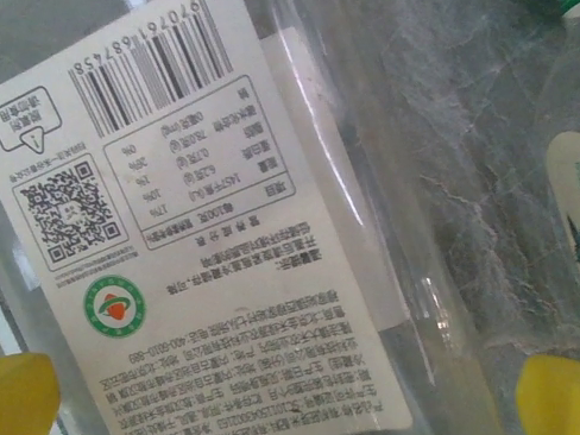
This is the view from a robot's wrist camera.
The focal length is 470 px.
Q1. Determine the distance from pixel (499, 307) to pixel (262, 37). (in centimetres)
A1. Approximately 10.4 cm.

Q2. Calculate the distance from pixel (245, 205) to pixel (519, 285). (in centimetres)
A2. Approximately 8.3 cm.

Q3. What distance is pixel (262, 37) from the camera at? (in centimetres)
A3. Approximately 13.2 cm.

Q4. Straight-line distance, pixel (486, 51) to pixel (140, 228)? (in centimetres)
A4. Approximately 11.4 cm.

